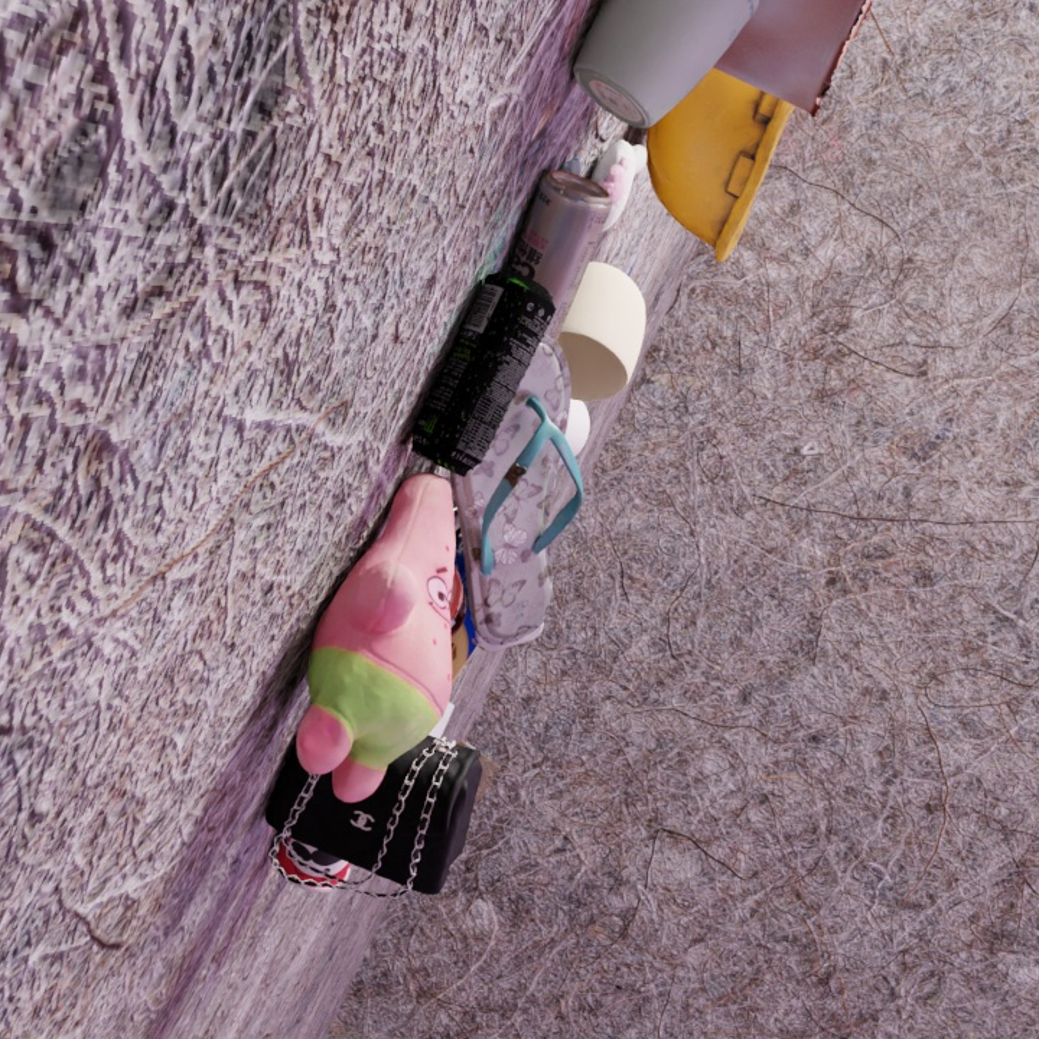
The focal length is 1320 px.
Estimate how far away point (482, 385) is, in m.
0.866
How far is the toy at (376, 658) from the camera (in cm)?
91.6
